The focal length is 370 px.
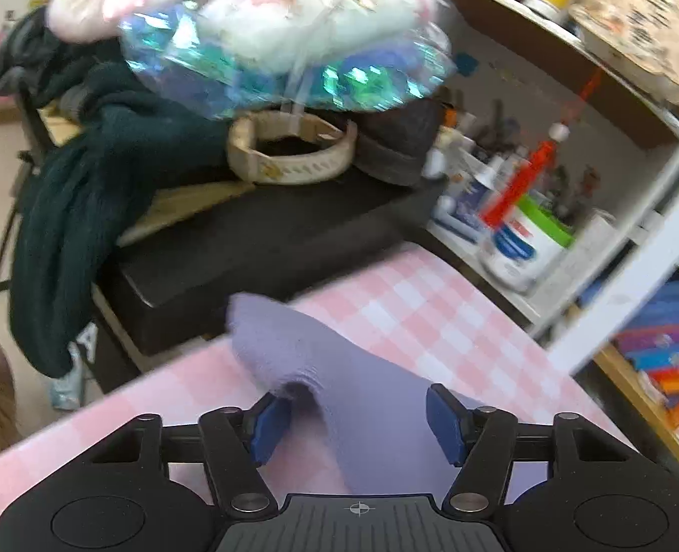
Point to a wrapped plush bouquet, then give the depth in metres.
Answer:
[284,31], 0.194 metres

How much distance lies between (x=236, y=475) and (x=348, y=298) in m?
0.192

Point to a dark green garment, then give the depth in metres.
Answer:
[86, 197], 0.158 metres

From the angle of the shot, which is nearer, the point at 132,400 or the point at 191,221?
the point at 132,400

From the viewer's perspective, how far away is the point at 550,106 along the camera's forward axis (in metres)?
0.517

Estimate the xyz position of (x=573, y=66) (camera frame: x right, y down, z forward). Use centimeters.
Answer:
(30.3, -28.8, 36.8)

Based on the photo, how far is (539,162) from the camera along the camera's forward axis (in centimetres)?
33.5

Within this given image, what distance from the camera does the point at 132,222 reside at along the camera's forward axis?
0.571 feet

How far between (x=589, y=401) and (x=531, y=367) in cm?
10.1

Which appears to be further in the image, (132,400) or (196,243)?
(196,243)

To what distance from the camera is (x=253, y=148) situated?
0.817 feet

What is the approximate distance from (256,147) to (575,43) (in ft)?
1.209

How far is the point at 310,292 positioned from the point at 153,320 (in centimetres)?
11.1

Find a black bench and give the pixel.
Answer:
[260,251]

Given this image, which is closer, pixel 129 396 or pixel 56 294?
pixel 129 396

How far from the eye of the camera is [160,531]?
0.046 meters

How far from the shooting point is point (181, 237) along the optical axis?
0.635 ft

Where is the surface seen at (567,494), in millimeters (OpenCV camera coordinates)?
(42, 40, 51)

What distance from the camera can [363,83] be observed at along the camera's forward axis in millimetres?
216

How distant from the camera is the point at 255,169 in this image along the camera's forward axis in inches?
9.47
